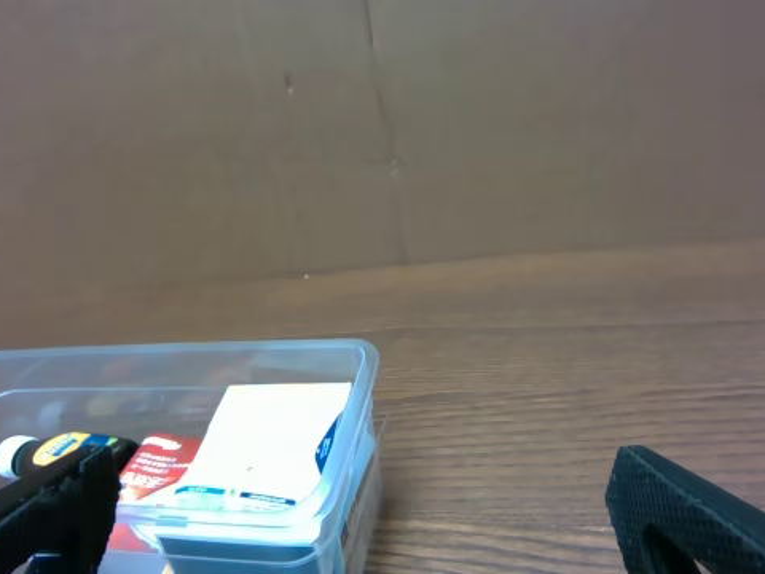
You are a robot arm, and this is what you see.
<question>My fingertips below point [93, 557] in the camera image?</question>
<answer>no</answer>
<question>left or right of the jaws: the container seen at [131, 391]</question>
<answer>left</answer>
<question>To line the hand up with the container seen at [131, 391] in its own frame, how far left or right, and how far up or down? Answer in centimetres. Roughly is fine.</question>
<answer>16 to the left; 15 down</answer>
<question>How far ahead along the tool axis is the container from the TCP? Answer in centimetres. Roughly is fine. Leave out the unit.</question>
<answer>24</answer>
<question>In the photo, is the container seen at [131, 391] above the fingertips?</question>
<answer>yes</answer>
